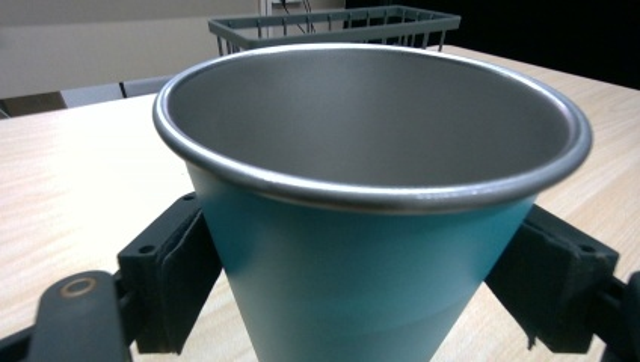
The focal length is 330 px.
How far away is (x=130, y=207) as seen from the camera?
0.237 m

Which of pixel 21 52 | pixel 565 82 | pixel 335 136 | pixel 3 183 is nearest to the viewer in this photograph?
pixel 335 136

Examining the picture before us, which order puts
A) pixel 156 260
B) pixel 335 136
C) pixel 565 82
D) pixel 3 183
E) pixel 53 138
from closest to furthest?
1. pixel 156 260
2. pixel 335 136
3. pixel 3 183
4. pixel 53 138
5. pixel 565 82

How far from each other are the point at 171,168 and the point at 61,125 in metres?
0.159

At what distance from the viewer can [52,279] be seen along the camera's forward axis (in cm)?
18.3

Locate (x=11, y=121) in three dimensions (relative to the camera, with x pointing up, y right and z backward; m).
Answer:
(0.063, -0.324, -0.341)

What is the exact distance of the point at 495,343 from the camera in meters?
0.162

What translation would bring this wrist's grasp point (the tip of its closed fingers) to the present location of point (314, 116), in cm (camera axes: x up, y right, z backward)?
(2.9, -1.1, 0.5)

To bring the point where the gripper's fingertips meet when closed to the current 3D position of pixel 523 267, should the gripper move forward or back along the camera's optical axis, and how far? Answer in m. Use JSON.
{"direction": "back", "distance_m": 0.037}

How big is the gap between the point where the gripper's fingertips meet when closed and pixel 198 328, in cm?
10.9

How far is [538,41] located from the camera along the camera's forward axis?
945 millimetres

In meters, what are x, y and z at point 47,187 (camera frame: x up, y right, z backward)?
(-0.005, -0.210, -0.251)

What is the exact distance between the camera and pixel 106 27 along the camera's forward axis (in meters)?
1.363

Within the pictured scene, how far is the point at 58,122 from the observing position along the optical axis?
0.343m

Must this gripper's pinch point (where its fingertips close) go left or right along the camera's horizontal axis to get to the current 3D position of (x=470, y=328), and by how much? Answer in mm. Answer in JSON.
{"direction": "right", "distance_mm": 68}

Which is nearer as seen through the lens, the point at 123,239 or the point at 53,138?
the point at 123,239

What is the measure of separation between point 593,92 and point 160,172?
1.866 feet

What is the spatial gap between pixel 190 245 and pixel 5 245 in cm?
20.9

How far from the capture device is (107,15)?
52.91 inches

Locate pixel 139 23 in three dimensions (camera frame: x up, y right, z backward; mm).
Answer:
(691, -789, -1420)

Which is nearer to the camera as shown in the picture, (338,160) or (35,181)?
(338,160)

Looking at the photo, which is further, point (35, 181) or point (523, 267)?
point (35, 181)

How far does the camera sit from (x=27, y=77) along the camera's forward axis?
131.3 centimetres

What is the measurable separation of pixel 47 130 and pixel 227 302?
0.294m

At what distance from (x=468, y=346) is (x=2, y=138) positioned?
425 mm

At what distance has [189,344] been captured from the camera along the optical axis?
0.511 ft

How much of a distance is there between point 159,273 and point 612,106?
0.556 meters
